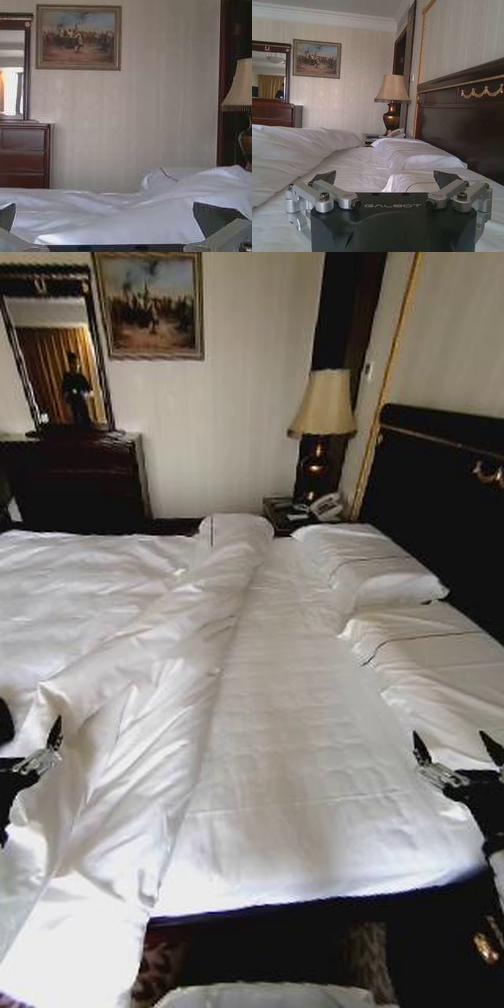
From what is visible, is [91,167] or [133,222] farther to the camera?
[91,167]

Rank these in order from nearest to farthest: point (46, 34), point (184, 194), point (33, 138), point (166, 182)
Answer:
point (184, 194) < point (166, 182) < point (33, 138) < point (46, 34)

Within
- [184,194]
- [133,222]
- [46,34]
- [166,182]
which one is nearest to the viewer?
[133,222]

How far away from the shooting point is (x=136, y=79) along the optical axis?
3.749 meters

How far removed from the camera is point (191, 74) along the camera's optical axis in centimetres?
381.5

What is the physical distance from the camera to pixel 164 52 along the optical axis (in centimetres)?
377.8

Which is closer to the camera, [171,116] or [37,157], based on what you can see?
[37,157]

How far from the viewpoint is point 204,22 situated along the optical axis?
12.534ft

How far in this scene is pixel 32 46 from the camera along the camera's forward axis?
3603 mm

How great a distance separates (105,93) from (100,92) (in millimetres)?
48

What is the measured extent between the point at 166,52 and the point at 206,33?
0.436 meters

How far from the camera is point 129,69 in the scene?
373.8cm

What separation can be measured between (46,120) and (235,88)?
1.825 m

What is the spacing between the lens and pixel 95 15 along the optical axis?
3.676 m

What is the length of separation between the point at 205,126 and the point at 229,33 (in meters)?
0.891

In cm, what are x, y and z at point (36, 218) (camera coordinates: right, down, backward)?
(-27.8, 28.7, -118.8)

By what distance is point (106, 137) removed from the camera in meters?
3.725

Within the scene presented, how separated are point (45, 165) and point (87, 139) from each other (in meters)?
0.628

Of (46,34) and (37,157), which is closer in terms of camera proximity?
(37,157)

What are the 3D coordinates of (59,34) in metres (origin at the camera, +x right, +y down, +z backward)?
(-0.624, -0.865, -3.632)

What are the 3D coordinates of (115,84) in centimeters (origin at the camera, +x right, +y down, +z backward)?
(-10.5, -39.1, -372.4)

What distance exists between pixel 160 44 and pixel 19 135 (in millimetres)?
1597

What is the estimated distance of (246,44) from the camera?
3.679 m
